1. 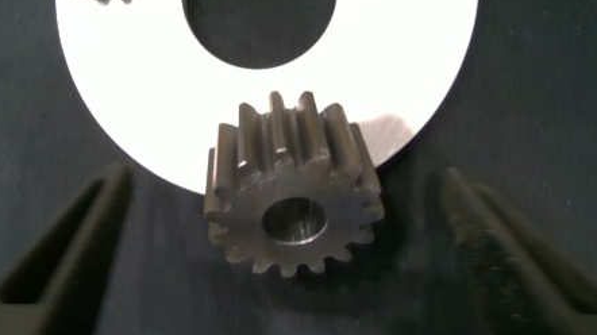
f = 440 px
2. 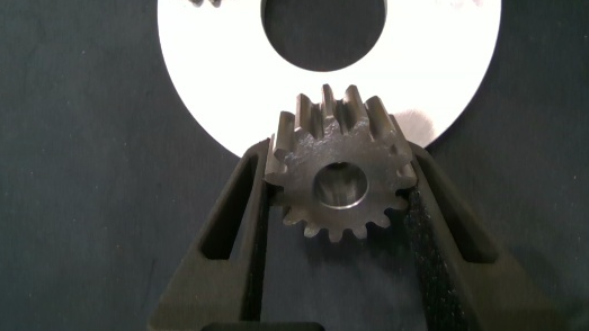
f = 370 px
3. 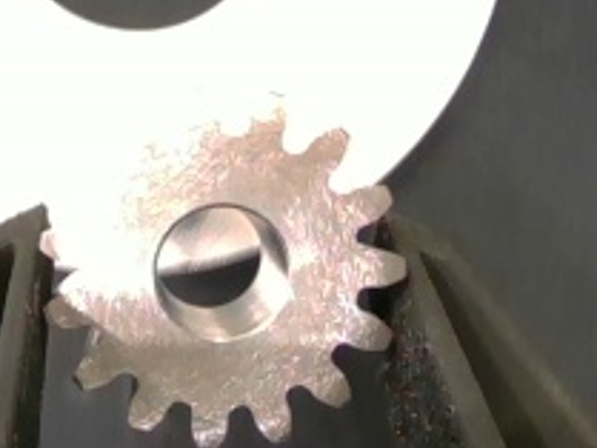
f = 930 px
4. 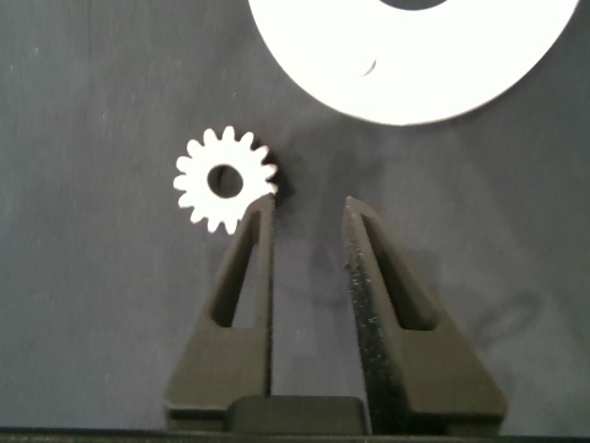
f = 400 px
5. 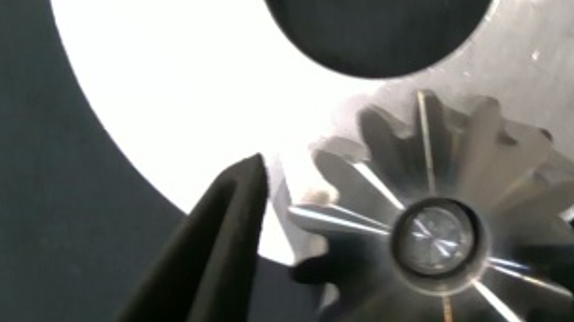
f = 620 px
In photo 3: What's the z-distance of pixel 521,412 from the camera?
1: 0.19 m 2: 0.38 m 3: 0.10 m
3
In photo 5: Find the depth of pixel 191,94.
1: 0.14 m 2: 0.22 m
1
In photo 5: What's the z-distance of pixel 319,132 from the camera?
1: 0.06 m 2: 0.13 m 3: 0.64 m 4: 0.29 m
2
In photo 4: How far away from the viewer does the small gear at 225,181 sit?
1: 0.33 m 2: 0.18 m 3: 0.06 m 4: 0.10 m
2
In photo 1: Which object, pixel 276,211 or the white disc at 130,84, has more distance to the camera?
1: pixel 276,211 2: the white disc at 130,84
2
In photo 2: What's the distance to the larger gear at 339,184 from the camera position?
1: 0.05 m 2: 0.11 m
2
